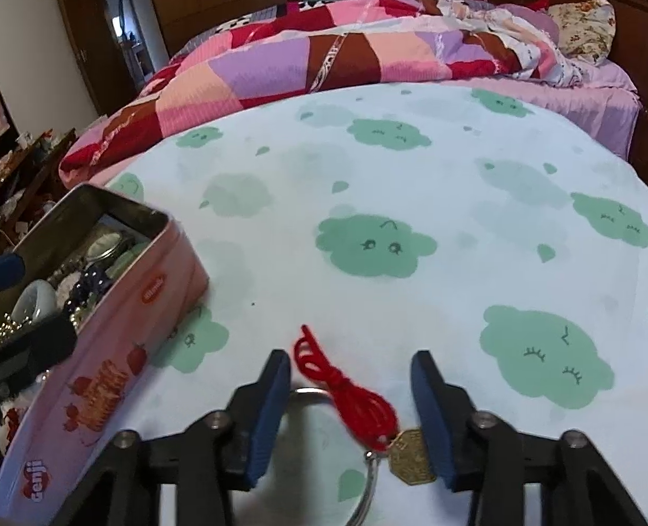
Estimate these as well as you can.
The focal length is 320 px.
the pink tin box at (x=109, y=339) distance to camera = 0.12 metres
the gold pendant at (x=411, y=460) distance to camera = 0.10 metres
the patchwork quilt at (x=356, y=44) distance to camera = 0.69 metres
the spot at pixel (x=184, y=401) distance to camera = 0.13 metres
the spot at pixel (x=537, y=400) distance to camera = 0.10 metres
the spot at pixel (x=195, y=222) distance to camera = 0.21 metres
